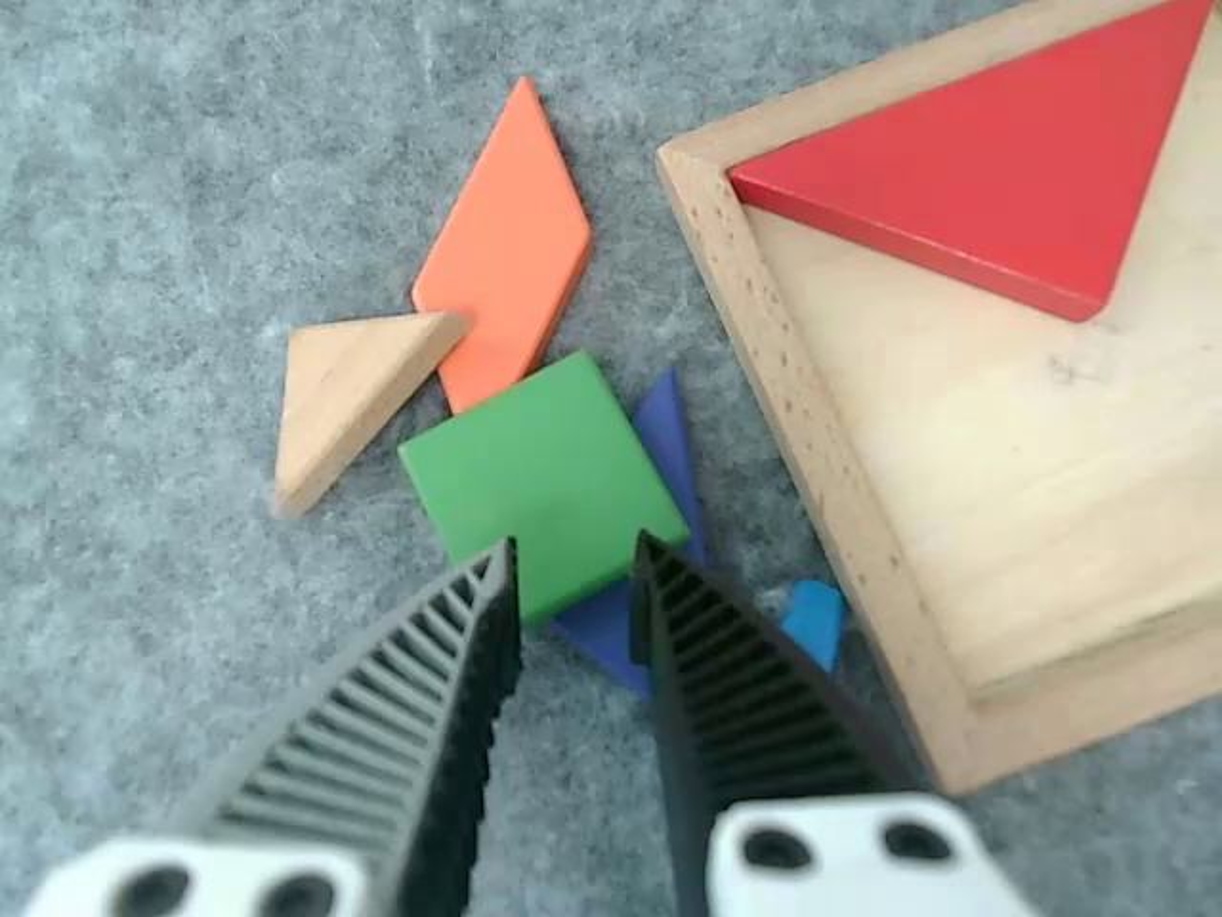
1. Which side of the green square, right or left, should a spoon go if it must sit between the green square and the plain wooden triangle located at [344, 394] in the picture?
left
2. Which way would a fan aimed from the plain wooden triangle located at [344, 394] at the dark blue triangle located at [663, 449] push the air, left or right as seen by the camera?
right
